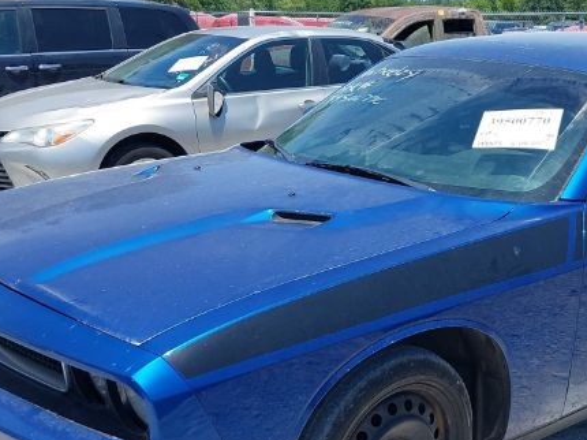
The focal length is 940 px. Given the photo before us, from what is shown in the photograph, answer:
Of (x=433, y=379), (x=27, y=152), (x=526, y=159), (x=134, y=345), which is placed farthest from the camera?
(x=27, y=152)

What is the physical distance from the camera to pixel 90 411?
262cm

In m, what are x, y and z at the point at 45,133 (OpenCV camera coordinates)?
(-1.79, -0.62, 7.16)

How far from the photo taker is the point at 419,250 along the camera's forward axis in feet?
9.59

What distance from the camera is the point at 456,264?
2.96 meters

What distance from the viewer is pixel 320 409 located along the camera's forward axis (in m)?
2.69

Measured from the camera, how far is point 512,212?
320cm

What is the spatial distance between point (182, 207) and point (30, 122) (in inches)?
169

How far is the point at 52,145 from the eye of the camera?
279 inches

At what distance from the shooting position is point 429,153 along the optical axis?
143 inches

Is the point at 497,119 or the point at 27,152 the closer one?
the point at 497,119

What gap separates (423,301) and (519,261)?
0.44 m

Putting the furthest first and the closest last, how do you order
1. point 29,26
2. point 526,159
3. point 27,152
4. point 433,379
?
1. point 29,26
2. point 27,152
3. point 526,159
4. point 433,379

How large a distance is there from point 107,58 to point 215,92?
5.01 meters

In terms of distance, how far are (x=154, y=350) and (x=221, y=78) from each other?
224 inches

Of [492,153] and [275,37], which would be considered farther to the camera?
[275,37]

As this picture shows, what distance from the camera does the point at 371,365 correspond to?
278 centimetres

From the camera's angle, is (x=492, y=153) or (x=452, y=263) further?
(x=492, y=153)

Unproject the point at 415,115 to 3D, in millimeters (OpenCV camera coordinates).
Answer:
(503, -429, 3868)

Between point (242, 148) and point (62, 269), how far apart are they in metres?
1.69

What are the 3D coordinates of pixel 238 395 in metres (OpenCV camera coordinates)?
(-0.15, 0.47, 2.50)

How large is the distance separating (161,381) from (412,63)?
239cm

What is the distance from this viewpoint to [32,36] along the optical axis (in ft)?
36.2
